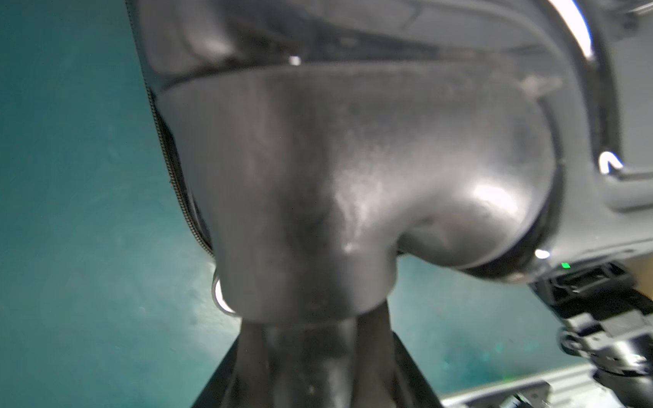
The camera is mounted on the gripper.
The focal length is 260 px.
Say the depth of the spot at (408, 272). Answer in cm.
Depth: 36 centimeters.
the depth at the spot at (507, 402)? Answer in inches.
Roughly 19 inches from the viewpoint.
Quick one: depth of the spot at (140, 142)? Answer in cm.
Estimated at 23 centimeters.
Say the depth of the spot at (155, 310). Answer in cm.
26 centimeters or so.
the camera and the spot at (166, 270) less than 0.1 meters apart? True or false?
false
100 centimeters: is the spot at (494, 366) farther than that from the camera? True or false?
false
